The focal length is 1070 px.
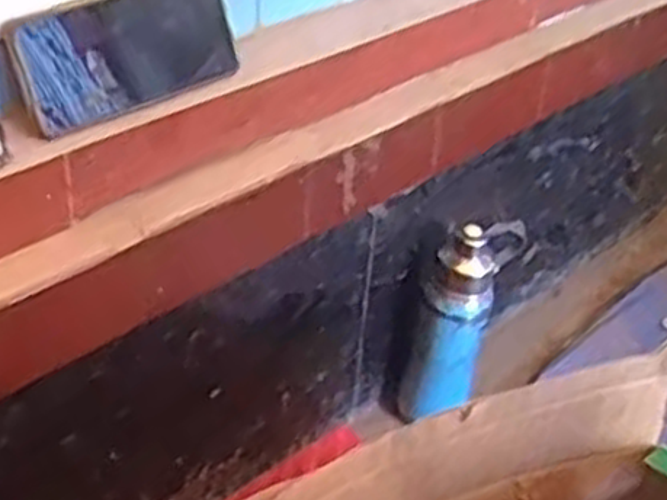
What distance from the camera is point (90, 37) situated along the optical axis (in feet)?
2.221

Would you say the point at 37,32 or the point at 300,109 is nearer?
the point at 37,32

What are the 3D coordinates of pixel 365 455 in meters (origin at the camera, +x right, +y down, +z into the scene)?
(0.020, 0.125, 0.656)

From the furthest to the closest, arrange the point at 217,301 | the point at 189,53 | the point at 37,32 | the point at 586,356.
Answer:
the point at 586,356, the point at 217,301, the point at 189,53, the point at 37,32

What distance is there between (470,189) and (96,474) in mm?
468

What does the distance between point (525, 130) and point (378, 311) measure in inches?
9.04

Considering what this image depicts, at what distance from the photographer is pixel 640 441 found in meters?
0.754

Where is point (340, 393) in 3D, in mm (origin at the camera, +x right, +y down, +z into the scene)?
(7, 143, 1077)

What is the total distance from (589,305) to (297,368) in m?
0.458

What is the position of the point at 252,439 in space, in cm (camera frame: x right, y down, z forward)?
(-7.5, 17.5, 100.1)

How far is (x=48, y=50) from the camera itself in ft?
2.166

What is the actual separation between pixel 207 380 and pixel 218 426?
0.202 feet

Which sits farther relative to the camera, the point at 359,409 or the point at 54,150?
the point at 359,409

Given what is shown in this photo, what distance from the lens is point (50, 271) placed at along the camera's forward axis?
0.682 metres

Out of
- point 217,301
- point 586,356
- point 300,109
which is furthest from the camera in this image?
point 586,356

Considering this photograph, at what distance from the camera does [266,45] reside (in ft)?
2.577

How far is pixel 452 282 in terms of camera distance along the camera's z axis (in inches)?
39.63

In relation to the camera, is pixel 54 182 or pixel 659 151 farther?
pixel 659 151

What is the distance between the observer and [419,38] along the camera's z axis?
894 millimetres

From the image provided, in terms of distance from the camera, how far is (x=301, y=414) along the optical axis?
3.432ft

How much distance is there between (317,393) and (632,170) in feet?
1.633

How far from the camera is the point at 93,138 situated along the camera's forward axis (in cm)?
68.6

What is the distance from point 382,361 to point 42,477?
1.208 ft
